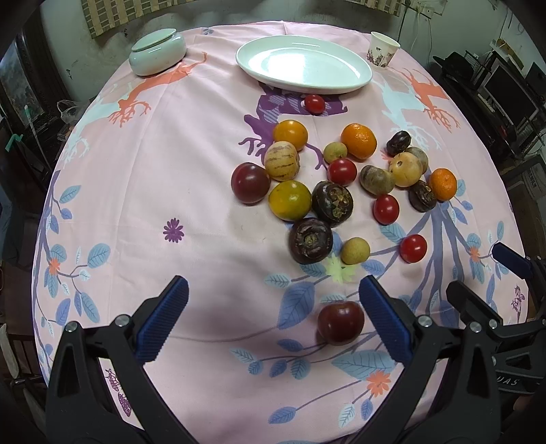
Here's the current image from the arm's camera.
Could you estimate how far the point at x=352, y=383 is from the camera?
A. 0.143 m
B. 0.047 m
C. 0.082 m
A. 0.143 m

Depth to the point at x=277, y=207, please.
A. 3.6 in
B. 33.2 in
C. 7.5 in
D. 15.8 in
C. 7.5 in

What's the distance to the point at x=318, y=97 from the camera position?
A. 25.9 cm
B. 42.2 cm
A. 25.9 cm

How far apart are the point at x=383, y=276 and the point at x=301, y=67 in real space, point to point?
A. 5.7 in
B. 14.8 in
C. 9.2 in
B. 14.8 in

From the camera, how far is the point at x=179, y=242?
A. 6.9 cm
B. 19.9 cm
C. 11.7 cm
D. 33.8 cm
B. 19.9 cm

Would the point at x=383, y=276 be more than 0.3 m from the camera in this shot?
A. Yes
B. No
B. No

